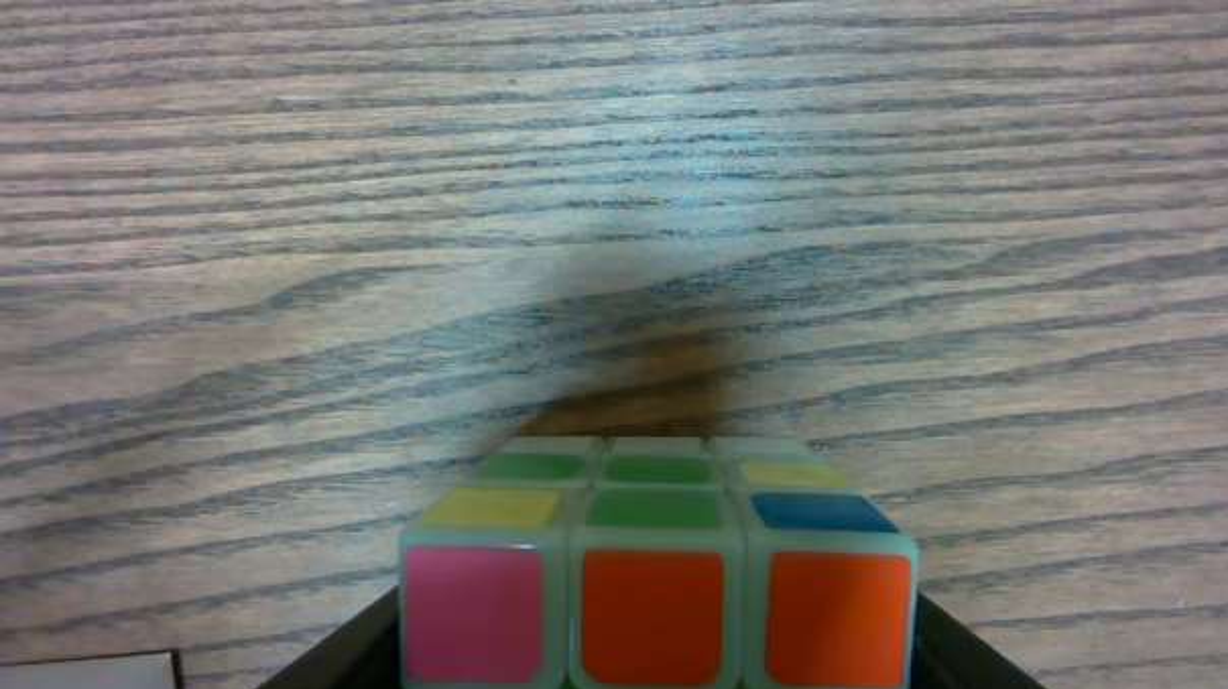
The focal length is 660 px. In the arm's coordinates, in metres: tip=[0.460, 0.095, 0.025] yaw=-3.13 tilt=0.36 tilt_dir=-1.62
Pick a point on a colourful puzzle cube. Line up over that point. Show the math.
Colourful puzzle cube: pixel (834, 566)
Where the gripper would land: (643, 605)
Error right in the picture ≈ 0.019 m
Error up in the picture ≈ 0.015 m
Picture right, in the arm's axes = (cos(yaw), sin(yaw)) = (cos(-3.13), sin(-3.13)) = (-1.000, -0.012)
Picture up, in the arm's axes = (-sin(yaw), cos(yaw)) = (0.012, -1.000)
Move = error right · picture right + error up · picture up = 0.019 · (-1.000, -0.012) + 0.015 · (0.012, -1.000) = (-0.019, -0.015) m
Goal = tip + move = (0.460, 0.095) + (-0.019, -0.015) = (0.441, 0.080) m
Length of the move = √((-0.019)² + (-0.015)²) = 0.024 m
Lined up before moving (within 0.02 m)? 0.024 ≥ 0.02, so no
